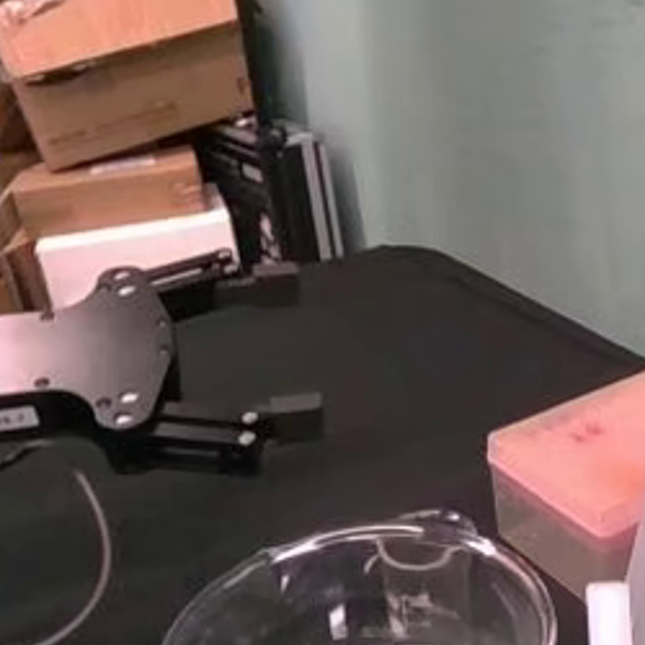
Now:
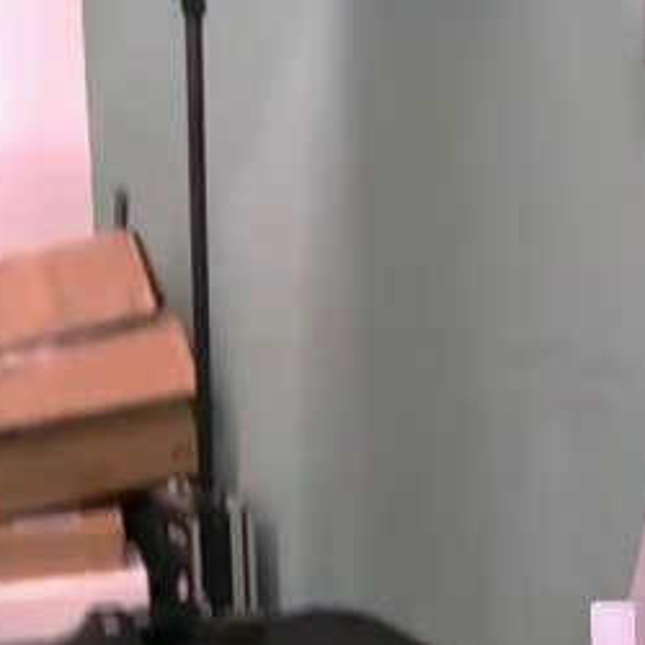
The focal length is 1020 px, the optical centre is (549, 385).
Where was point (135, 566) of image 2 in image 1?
[216, 208]
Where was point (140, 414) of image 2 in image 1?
[195, 46]
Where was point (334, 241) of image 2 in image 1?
out of view
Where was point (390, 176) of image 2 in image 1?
out of view
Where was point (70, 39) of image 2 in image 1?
out of view
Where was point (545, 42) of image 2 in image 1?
out of view
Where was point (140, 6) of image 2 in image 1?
out of view
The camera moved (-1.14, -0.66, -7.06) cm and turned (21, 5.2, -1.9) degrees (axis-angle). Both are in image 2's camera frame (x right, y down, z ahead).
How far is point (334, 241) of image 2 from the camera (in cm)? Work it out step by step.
In image 1: out of view, so can't triangulate
Depth by eye: about 147.5 cm
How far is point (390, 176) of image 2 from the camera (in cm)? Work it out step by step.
In image 1: out of view, so can't triangulate
Depth by eye: about 133.1 cm
